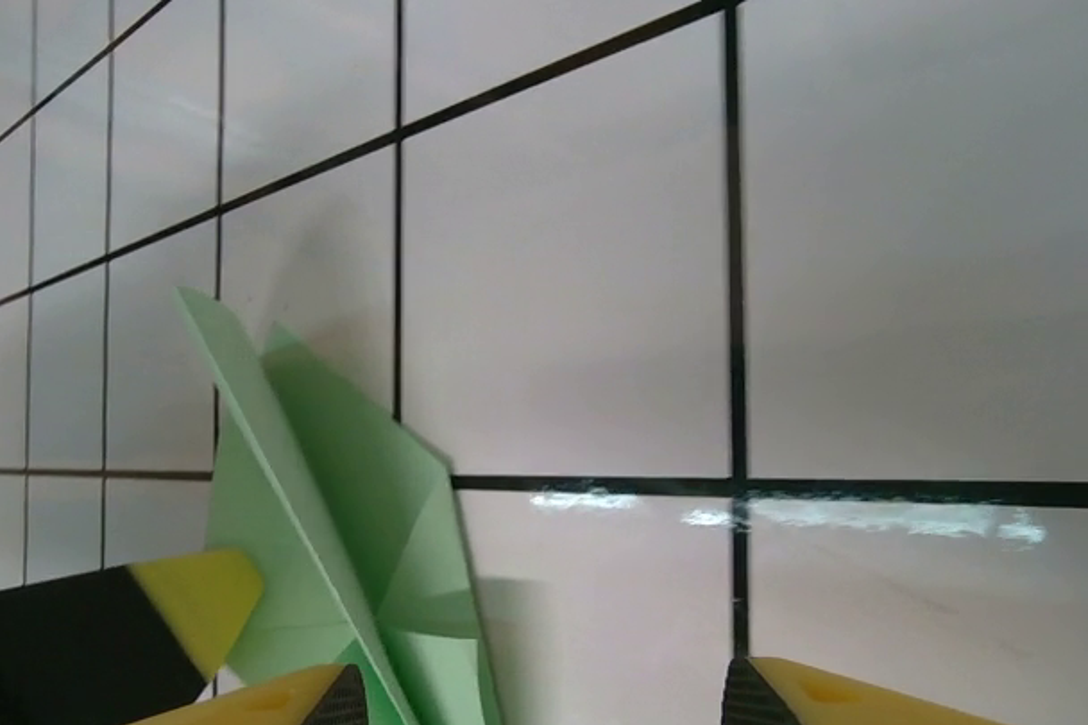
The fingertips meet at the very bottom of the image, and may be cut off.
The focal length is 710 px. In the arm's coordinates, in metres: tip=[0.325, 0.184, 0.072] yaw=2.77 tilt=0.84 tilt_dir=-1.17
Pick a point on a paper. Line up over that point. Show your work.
Paper: pixel (328, 493)
Going straight down, the gripper lands at: (731, 629)
Gap right in the image ≈ -0.125 m
Gap up in the image ≈ 0.031 m
Image right, in the arm's axes = (cos(yaw), sin(yaw)) = (cos(2.77), sin(2.77)) = (-0.932, 0.363)
Image up, in the arm's axes = (-sin(yaw), cos(yaw)) = (-0.363, -0.932)
Move = gap right × image right + gap up × image up = -0.125 × (-0.932, 0.363) + 0.031 × (-0.363, -0.932) = (0.105, -0.074) m
New position = tip + move = (0.325, 0.184) + (0.105, -0.074) = (0.430, 0.110) m
Length of the move = √(0.105² + (-0.074)²) = 0.128 m
Lined up before the move (within 0.02 m)? 0.128 ≥ 0.02, so no
